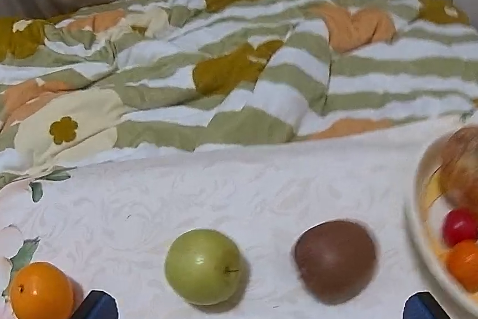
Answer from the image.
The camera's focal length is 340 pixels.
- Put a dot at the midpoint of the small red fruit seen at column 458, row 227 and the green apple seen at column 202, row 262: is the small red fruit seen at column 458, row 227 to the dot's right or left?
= right
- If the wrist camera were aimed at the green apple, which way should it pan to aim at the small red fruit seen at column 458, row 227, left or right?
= right
